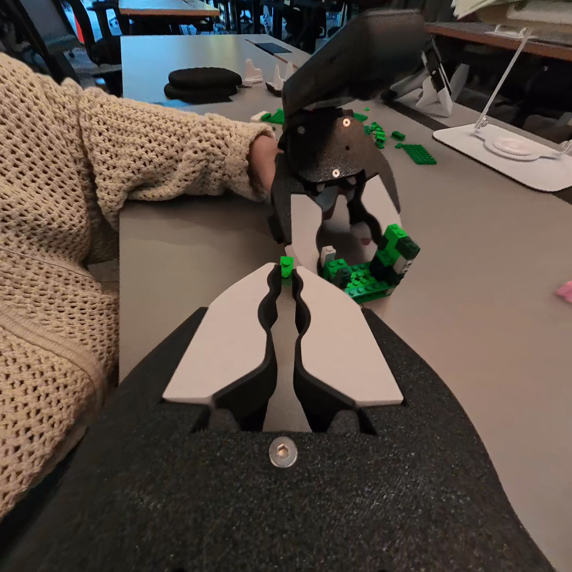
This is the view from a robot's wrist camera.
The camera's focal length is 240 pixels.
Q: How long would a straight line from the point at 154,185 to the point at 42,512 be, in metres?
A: I get 0.341 metres.
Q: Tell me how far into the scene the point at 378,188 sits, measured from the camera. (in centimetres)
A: About 21.0 centimetres from the camera.
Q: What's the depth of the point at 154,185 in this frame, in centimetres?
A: 29.1 centimetres from the camera.
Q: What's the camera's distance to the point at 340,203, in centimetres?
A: 31.2 centimetres or so.
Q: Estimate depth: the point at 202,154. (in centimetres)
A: Its depth is about 25.5 centimetres.
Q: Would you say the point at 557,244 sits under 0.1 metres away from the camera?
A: No
